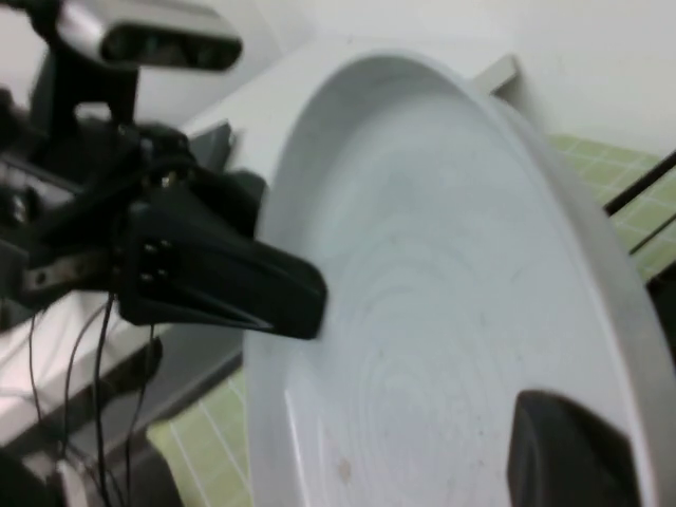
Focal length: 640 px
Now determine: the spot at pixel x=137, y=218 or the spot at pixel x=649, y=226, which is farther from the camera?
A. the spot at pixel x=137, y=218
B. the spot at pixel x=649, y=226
B
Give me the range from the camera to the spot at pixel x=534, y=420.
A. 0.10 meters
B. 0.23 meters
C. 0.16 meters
A
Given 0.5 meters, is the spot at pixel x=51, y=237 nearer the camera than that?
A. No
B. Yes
B
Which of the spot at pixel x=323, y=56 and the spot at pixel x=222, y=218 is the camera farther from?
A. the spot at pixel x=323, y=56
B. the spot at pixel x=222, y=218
A
